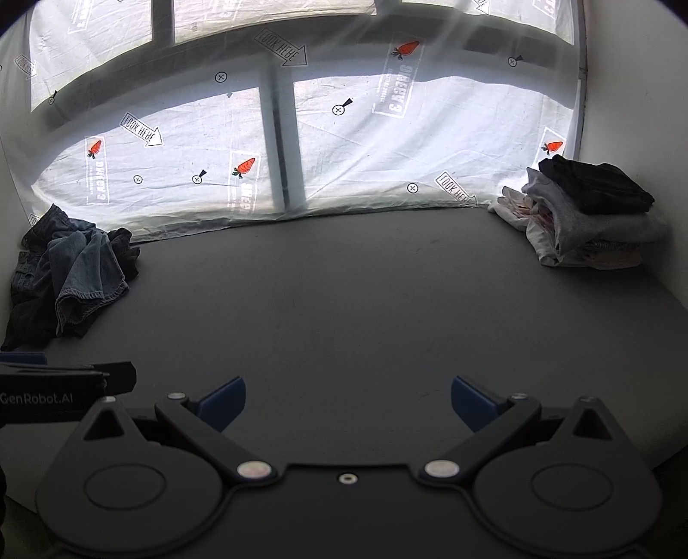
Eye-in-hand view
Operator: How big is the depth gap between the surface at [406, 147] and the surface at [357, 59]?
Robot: 15.9 centimeters.
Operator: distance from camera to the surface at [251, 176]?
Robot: About 75.2 centimeters.
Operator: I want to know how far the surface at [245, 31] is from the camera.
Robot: I'd say 51.5 centimeters.
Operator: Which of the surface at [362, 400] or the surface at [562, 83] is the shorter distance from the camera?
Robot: That would be the surface at [362, 400].
